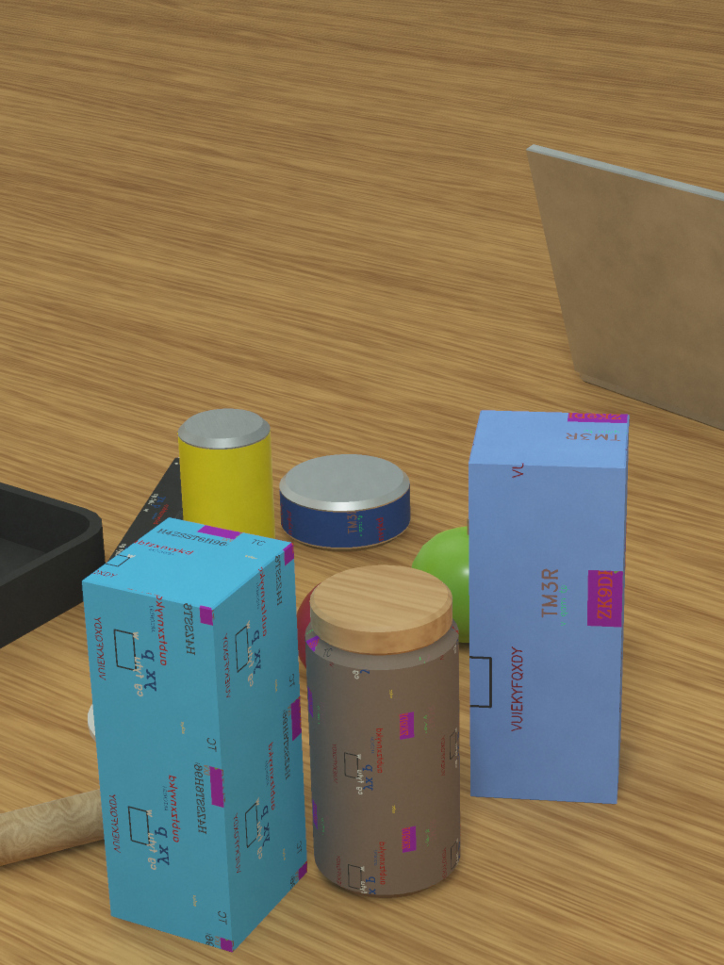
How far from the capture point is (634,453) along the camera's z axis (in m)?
1.536

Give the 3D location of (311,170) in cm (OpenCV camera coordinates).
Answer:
(-5.1, -31.5, 221.0)

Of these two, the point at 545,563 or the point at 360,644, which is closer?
the point at 360,644

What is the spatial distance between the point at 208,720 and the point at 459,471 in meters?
0.574

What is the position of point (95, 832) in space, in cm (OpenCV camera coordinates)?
(-13.3, 17.5, 109.3)

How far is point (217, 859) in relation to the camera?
0.999 metres

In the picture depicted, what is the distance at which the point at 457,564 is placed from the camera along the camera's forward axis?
1254 mm

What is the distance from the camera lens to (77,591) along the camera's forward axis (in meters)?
1.343

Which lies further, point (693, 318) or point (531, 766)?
point (693, 318)

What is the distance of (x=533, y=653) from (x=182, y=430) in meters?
0.271

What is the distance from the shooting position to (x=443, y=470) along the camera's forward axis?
59.75 inches

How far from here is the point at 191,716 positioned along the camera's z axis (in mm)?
973

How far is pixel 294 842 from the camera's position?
1057 millimetres

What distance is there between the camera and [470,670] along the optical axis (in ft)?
3.622

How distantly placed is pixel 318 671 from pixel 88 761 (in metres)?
0.215

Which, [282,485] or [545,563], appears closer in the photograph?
[545,563]

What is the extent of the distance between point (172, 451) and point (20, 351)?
25.4cm
